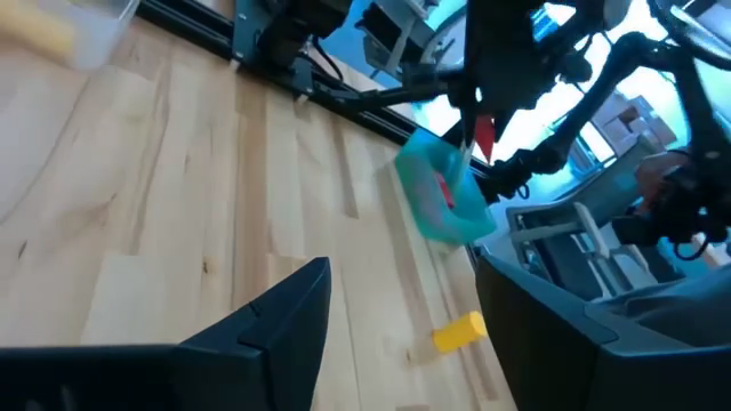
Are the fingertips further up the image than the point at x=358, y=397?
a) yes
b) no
a
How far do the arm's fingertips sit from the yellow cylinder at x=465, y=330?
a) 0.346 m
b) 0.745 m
a
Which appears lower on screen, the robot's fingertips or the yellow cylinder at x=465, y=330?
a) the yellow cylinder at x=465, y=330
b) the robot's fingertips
a
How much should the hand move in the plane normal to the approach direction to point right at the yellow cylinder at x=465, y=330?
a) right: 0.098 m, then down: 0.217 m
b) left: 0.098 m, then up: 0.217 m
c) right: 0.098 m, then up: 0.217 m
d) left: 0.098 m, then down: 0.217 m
a
